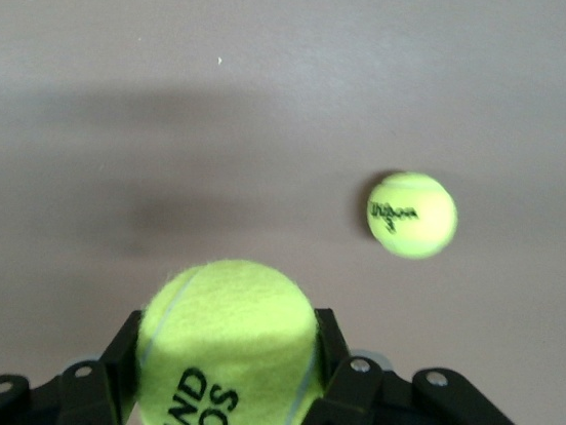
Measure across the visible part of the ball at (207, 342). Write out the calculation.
True span ≈ 5.7 cm
Edges: (136, 342), (318, 342)
Span in pixels = 318 − 136 = 182 px
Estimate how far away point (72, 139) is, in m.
0.332
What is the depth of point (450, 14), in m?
0.315
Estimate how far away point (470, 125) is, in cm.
33.4
